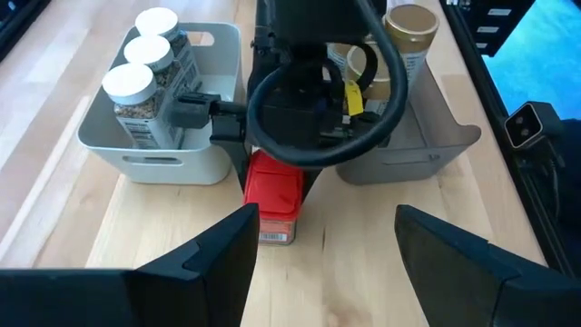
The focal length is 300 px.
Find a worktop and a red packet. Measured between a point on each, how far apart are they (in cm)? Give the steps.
Worktop: pixel (83, 228), depth ≈ 31.4 cm
Red packet: pixel (273, 194), depth ≈ 24.2 cm
Offset in the image plane ≈ 21.5 cm
Depth offset = 31.4 − 24.2 = 7.2 cm
Distance = √(offset in the image plane² + depth offset²) = √(21.5² + 7.2²) = 22.7 cm
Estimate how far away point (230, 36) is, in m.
0.378
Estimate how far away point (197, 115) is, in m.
0.231
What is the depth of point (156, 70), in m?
0.297
